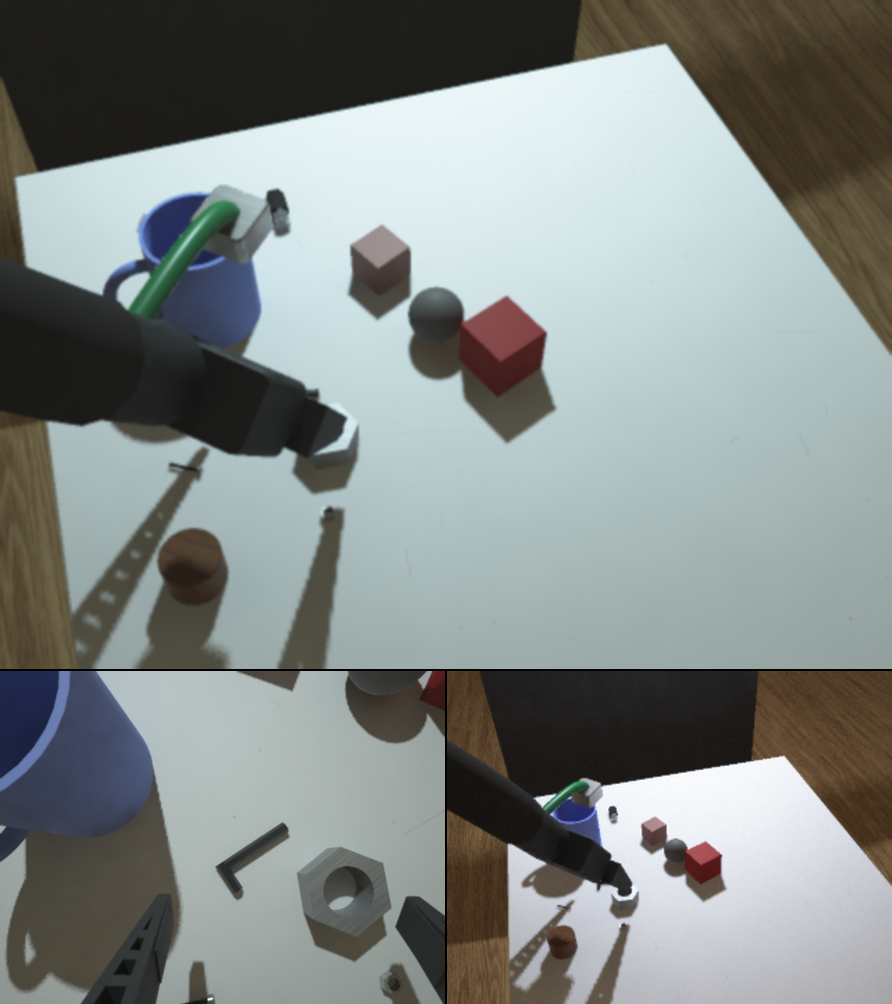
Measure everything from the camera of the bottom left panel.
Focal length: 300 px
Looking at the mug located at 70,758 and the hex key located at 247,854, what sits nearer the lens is the mug.
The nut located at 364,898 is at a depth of 16cm.
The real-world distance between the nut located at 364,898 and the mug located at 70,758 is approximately 15cm.
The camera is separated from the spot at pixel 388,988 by 16cm.
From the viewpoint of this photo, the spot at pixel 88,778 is 11cm away.
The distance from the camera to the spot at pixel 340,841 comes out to 17cm.
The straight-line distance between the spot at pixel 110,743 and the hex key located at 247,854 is 9cm.
